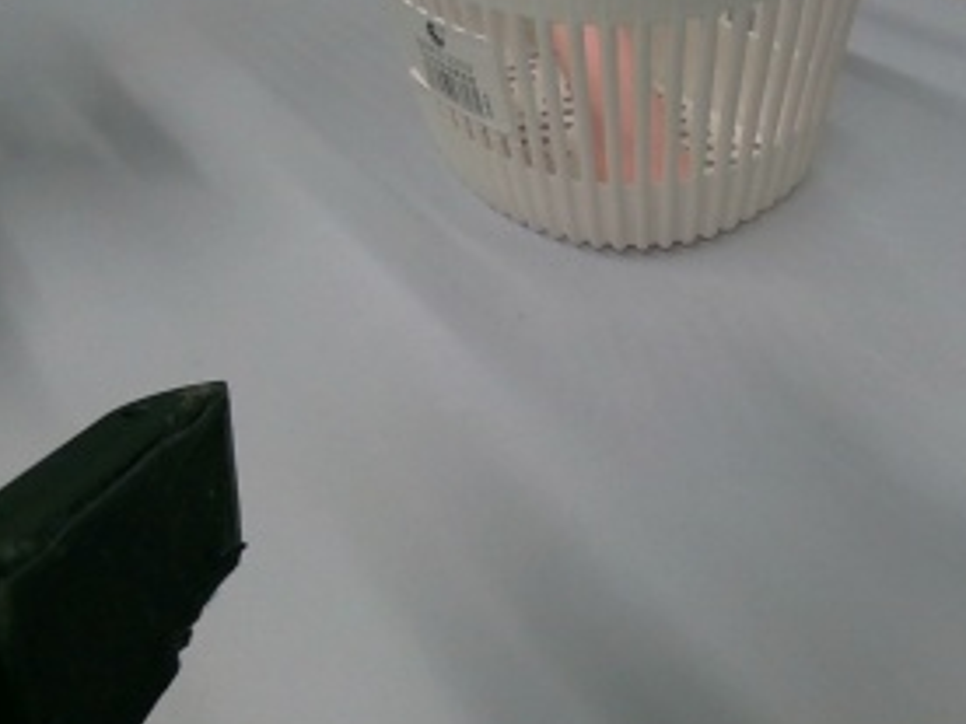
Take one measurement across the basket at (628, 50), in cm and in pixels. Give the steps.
Real size ≈ 12.8 cm
Edge pixels: (414, 89), (831, 89)
Size in the image = 831 - 414 = 417 px
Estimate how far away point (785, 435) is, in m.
0.20
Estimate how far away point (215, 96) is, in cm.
34.1
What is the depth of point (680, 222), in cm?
23.8
